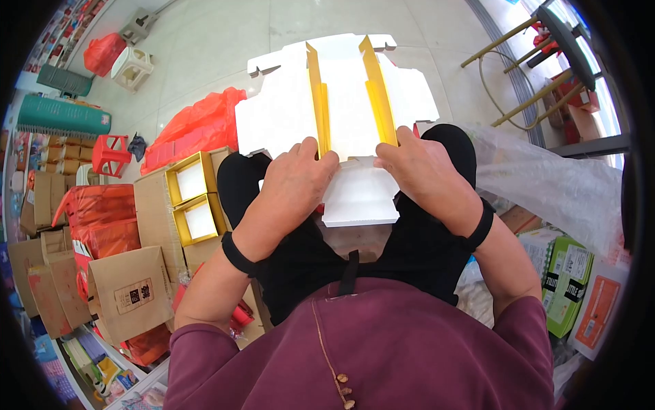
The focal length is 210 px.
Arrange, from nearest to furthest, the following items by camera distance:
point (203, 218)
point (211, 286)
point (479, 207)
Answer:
point (479, 207)
point (211, 286)
point (203, 218)

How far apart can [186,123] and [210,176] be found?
0.507 metres

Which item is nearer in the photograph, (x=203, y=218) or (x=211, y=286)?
(x=211, y=286)

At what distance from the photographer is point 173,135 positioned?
740 mm

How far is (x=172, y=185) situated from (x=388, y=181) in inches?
25.26

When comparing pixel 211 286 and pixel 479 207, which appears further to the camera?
pixel 211 286

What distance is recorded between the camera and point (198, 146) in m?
0.587

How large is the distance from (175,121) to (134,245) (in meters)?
0.638

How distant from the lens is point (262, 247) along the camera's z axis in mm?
245

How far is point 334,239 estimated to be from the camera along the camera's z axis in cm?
84.1

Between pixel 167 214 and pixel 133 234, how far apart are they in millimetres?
231

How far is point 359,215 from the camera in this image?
1.036ft

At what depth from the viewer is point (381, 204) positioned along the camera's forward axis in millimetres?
335

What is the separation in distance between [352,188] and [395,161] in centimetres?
11.2

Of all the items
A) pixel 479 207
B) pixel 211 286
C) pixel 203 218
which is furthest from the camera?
pixel 203 218

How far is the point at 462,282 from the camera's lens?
526mm

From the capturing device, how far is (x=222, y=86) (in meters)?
0.813

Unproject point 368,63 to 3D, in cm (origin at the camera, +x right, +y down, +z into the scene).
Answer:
(7.5, -24.8, 30.7)

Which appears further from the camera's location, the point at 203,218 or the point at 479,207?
the point at 203,218

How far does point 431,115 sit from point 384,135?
0.109 meters

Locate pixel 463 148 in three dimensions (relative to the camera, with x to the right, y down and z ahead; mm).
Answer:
(364, -148, 464)

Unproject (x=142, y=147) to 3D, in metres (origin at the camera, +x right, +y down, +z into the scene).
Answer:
(-1.129, -0.357, 0.883)

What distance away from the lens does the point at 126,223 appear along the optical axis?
0.555m
